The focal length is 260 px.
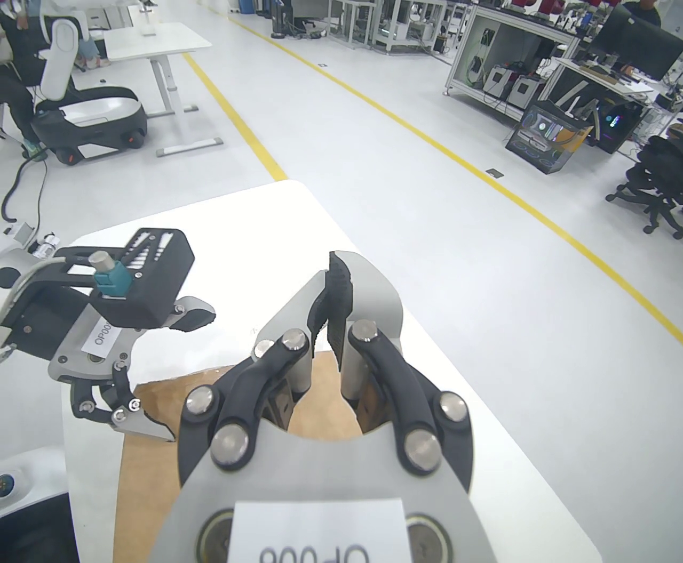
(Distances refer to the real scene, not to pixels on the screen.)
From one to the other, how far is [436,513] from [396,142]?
243.4 cm

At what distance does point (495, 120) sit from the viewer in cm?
260.3

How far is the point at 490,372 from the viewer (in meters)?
1.040

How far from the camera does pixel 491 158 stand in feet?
6.907

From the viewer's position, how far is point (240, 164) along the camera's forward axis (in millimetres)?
1773

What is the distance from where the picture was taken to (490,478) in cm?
34.5

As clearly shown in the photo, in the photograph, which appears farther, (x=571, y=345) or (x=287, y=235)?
(x=571, y=345)

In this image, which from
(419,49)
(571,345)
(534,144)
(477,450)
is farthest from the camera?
(419,49)

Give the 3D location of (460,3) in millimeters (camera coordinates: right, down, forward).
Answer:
(1912, -3902, 3281)

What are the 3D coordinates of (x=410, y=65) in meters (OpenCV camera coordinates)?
(1.193, -3.027, 3.518)

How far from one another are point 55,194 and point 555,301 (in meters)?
2.981

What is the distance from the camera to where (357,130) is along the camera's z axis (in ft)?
7.188

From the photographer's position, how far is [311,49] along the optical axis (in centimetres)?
360.5

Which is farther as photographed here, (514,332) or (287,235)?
(514,332)

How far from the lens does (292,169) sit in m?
1.778

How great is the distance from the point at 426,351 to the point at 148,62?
4346 millimetres

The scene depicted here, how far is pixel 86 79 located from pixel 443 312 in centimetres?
420.7
